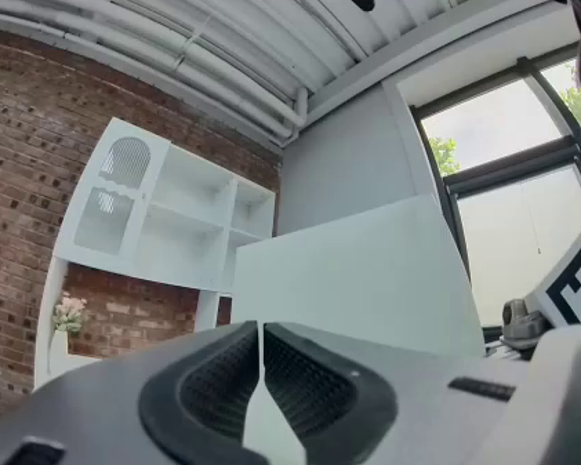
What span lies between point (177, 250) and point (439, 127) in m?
1.986

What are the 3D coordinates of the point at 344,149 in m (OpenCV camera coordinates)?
(0.415, -0.619, 1.498)

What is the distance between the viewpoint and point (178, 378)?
5.3 centimetres

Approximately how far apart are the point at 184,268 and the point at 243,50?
5.437ft

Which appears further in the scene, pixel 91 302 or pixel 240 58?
pixel 240 58

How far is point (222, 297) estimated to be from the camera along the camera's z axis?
1257 millimetres

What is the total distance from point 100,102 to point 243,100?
971mm

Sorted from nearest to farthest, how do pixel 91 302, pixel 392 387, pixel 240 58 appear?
pixel 392 387, pixel 91 302, pixel 240 58

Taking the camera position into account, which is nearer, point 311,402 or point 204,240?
point 311,402

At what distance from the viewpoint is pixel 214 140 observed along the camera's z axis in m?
1.443

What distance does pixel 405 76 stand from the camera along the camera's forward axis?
1.209 metres

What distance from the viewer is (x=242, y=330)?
97 millimetres

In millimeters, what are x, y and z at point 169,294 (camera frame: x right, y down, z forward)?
(-663, 354, 1011)

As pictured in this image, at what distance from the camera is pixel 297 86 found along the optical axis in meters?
1.622

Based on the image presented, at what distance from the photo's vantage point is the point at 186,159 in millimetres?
976

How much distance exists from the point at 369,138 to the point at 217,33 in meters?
1.363

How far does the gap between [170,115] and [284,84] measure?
1.022 metres

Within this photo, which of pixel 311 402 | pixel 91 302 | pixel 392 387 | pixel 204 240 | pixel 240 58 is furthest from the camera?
pixel 240 58

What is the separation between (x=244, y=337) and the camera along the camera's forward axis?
9.4 cm

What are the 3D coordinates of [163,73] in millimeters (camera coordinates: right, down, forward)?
(-824, -1078, 1022)

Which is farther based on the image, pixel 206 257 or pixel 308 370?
pixel 206 257

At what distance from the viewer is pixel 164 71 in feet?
3.355

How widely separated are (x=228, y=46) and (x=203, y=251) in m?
1.547
